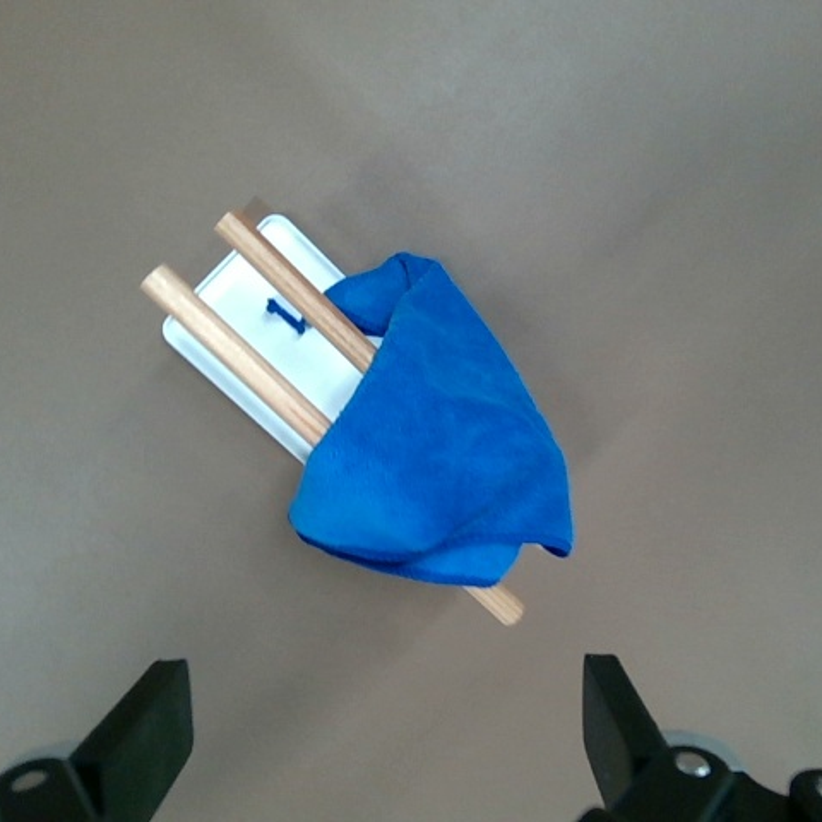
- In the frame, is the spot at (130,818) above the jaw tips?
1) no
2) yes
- 1) no
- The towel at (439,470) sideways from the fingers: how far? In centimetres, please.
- 1.4 cm to the right
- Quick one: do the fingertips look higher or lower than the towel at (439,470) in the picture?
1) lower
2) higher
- 1) lower
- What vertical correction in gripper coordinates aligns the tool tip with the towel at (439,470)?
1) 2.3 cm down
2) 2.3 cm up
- 2) 2.3 cm up
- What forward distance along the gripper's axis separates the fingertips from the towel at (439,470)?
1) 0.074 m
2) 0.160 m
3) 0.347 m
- 2) 0.160 m
